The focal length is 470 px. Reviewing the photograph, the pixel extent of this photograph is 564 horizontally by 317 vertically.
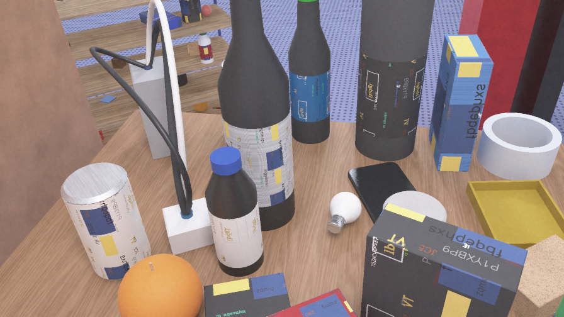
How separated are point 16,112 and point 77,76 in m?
0.156

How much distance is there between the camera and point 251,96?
1.529ft

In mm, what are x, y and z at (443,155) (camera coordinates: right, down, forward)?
(219, -4, 636)

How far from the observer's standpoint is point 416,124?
0.662 meters

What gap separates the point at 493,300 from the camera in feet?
0.934

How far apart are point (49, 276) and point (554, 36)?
73.34 inches

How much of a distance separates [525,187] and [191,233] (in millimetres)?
427

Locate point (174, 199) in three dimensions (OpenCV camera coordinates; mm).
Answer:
(-146, 56, 634)

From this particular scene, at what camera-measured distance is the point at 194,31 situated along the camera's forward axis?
69.93 inches

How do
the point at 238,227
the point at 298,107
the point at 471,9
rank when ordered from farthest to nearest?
the point at 471,9 > the point at 298,107 > the point at 238,227

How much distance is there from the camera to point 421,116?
2.292m

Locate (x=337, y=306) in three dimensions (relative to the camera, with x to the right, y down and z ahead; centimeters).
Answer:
(4.0, 10.9, 34.4)

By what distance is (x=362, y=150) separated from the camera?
69.0 centimetres

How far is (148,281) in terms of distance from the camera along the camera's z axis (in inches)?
16.99

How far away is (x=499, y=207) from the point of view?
22.99 inches

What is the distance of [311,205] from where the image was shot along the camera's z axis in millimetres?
609

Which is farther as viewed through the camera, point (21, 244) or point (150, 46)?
point (150, 46)

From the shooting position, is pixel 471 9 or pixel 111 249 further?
pixel 471 9

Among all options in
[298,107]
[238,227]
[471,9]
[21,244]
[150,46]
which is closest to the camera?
[238,227]

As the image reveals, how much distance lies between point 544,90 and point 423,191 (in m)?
1.551

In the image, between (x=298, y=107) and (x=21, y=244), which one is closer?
(x=21, y=244)

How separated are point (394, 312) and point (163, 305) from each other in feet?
0.681

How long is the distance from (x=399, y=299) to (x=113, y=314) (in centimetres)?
31.1
